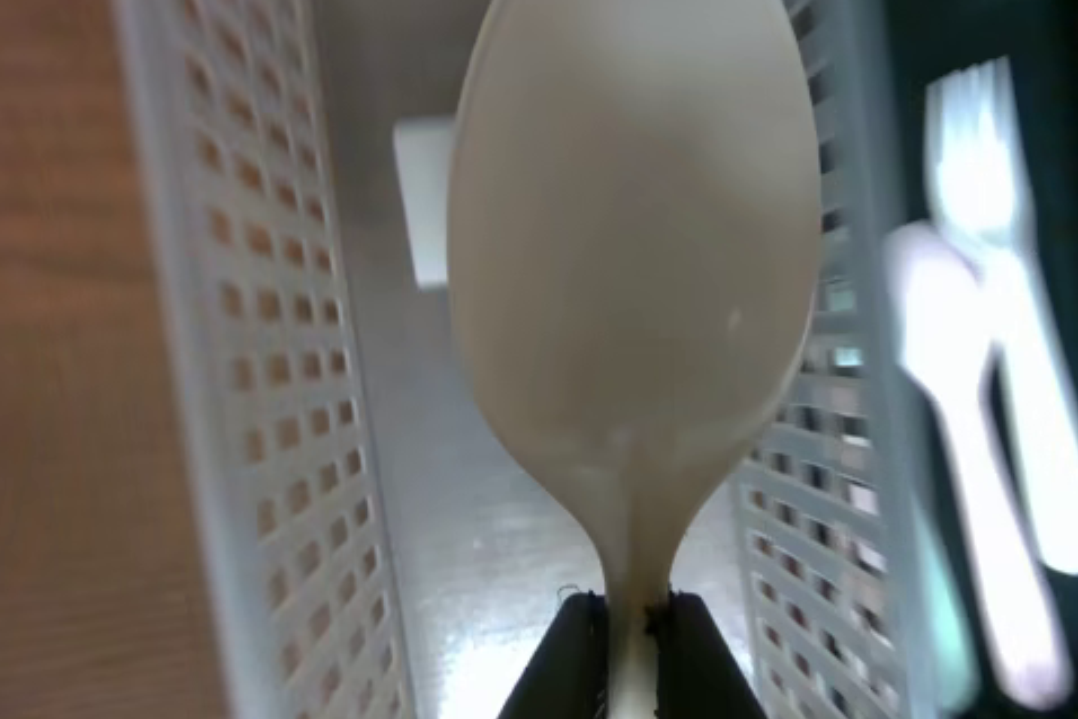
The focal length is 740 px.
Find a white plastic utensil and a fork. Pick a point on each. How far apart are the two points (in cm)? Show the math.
White plastic utensil: pixel (941, 307), depth ≈ 21.5 cm
Fork: pixel (975, 174), depth ≈ 21.7 cm
Offset in the image plane ≈ 4.1 cm
Depth offset = 21.7 − 21.5 = 0.2 cm
Distance = √(offset in the image plane² + depth offset²) = √(4.1² + 0.2²) = 4.1 cm
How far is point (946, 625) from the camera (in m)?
0.226
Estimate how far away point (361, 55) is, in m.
0.195
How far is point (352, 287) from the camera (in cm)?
19.6
